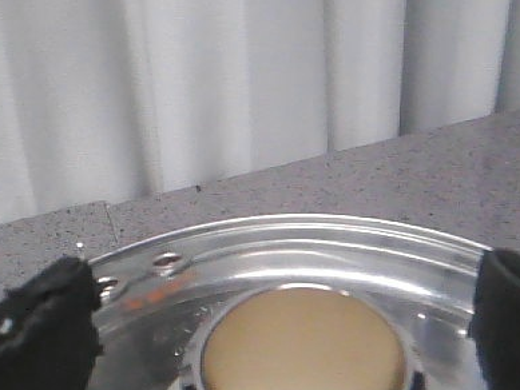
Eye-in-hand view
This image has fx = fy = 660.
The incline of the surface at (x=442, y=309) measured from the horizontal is 59 degrees.
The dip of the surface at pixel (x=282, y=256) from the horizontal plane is 45 degrees.
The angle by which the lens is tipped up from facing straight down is 57 degrees.
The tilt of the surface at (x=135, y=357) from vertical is 32 degrees.
